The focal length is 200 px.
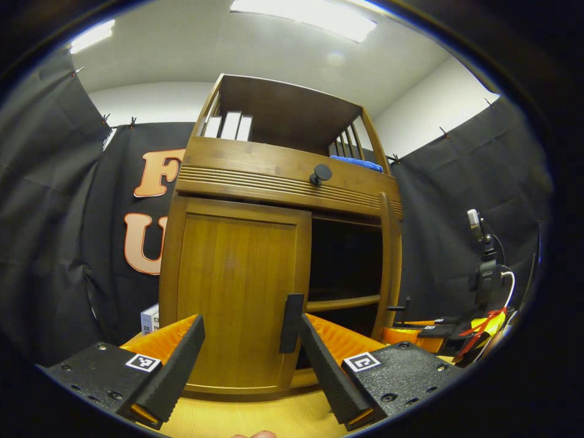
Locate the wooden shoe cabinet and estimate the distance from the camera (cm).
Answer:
(255,164), 37.9 cm

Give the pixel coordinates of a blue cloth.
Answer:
(355, 161)

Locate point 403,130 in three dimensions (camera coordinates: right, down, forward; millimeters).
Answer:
(1127, -944, 1479)

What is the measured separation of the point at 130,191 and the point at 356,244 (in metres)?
1.03

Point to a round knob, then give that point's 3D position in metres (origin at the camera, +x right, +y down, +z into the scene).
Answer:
[320,174], at (0.060, -0.098, 0.376)

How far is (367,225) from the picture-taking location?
0.46 metres

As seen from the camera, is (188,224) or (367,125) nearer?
(188,224)

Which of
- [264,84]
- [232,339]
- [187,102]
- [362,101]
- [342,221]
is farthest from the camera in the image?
[362,101]

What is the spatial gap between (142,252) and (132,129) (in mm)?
893

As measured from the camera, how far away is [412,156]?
3.457 feet

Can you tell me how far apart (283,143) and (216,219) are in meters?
0.76

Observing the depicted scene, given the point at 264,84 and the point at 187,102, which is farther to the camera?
the point at 187,102

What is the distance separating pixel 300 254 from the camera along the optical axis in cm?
36.4

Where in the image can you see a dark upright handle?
[292, 322]

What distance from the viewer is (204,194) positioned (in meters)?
0.33

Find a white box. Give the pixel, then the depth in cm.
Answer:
(149, 319), 37.4 cm

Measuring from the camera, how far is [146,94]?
3.259 feet

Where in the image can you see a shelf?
(343,302)

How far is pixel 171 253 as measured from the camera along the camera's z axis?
0.916ft

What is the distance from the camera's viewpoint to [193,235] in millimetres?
305

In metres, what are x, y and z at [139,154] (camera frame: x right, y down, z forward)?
(-0.803, -0.416, 0.757)

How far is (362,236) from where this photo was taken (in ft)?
2.05

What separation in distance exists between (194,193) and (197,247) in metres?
0.11
